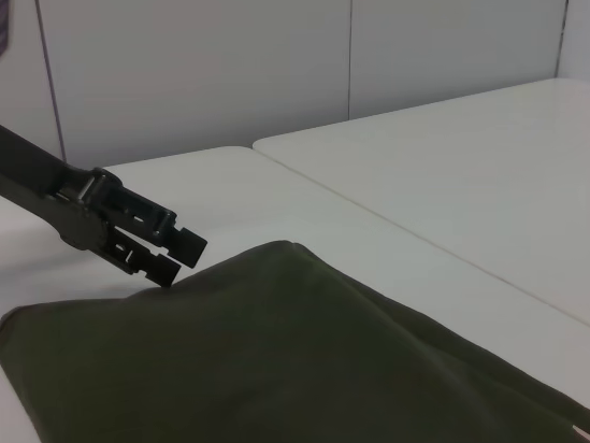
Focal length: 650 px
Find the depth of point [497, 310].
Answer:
44.7 cm
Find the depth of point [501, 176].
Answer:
68.9 cm
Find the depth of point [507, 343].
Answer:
41.2 cm
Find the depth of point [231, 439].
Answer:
33.7 cm
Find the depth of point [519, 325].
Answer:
43.0 cm
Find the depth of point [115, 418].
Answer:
35.3 cm
